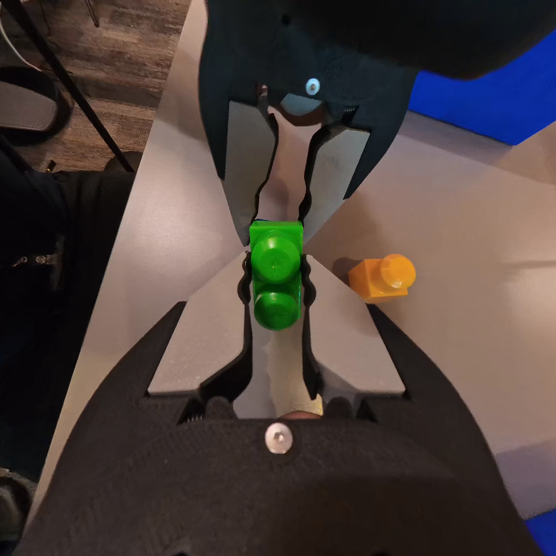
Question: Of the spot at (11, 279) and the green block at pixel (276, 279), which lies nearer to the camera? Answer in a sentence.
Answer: The green block at pixel (276, 279) is the nearer one.

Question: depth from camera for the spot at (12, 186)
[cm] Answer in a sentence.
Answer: The camera is 29.3 cm from the spot at (12, 186).

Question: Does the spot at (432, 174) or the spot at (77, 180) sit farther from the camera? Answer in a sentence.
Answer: The spot at (77, 180) is the more distant one.

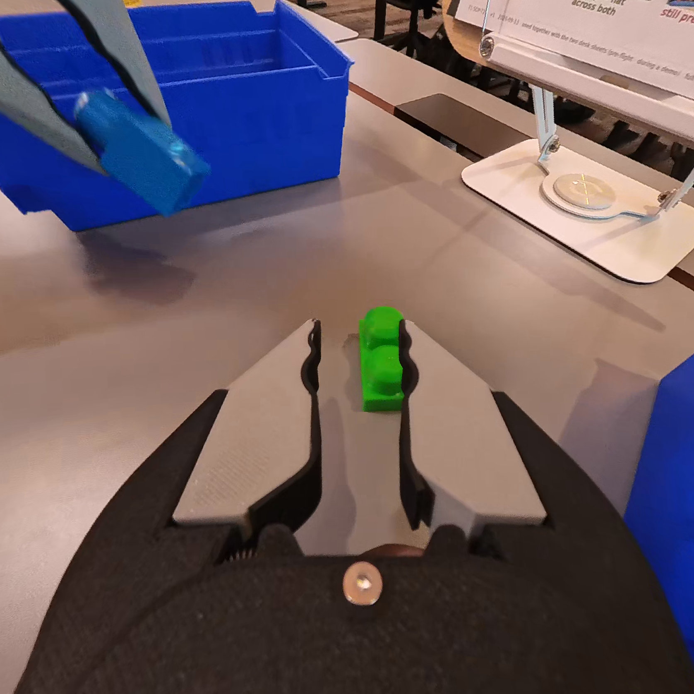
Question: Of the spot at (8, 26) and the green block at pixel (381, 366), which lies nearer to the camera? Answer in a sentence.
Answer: The green block at pixel (381, 366) is the nearer one.

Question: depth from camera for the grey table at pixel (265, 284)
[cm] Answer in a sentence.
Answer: The camera is 28.4 cm from the grey table at pixel (265, 284).

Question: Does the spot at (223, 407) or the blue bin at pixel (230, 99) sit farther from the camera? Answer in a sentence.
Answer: The blue bin at pixel (230, 99) is the more distant one.

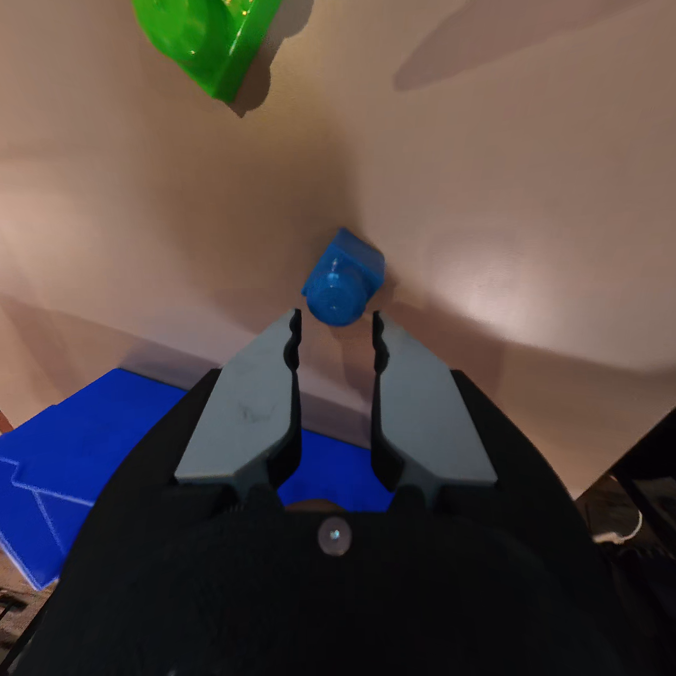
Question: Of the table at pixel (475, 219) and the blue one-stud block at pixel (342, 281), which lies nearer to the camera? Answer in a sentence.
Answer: The blue one-stud block is the nearer one.

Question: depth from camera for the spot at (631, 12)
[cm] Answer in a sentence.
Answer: The camera is 10.9 cm from the spot at (631, 12).

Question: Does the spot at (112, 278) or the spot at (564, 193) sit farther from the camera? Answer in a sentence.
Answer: The spot at (112, 278) is the more distant one.

